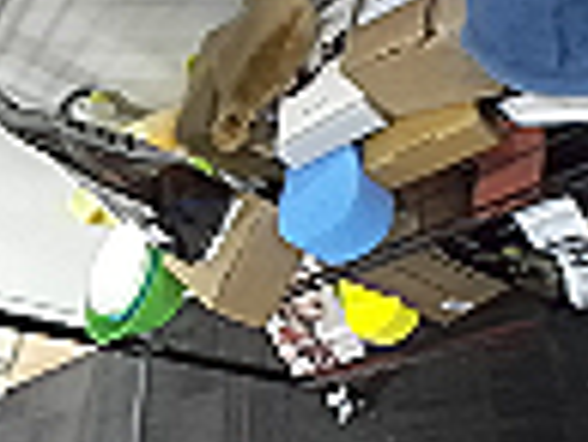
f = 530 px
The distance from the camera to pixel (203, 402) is 165.3 centimetres.
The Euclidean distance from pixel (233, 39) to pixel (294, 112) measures 11.6 centimetres.
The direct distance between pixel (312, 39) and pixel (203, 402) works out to 135.5 centimetres.
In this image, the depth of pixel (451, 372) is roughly 106.6 centimetres.
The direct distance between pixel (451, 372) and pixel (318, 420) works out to 38.7 centimetres.
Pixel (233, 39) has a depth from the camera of 59.0 centimetres.
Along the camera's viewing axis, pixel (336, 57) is 54.9 centimetres out.
